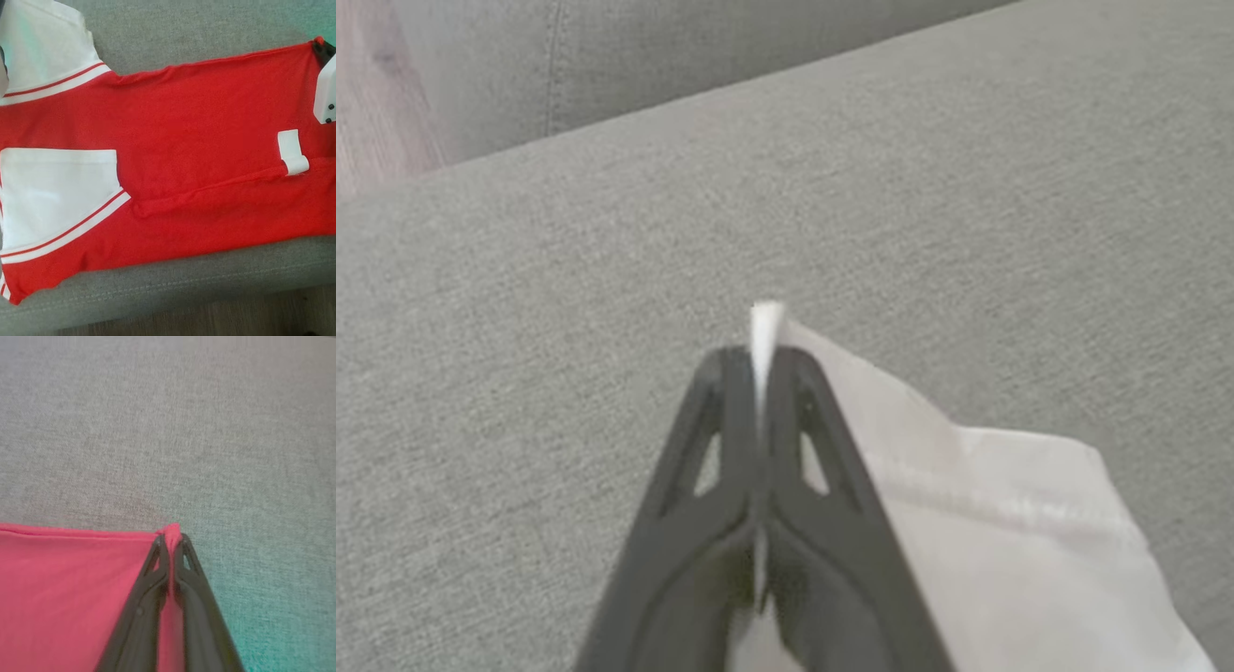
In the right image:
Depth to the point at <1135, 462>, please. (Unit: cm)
about 23 cm

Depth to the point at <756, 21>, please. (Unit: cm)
about 44 cm

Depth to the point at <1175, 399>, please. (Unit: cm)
about 24 cm

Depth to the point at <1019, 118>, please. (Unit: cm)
about 31 cm

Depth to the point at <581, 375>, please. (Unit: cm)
about 24 cm

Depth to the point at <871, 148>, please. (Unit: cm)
about 30 cm

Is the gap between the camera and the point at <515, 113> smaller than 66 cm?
yep

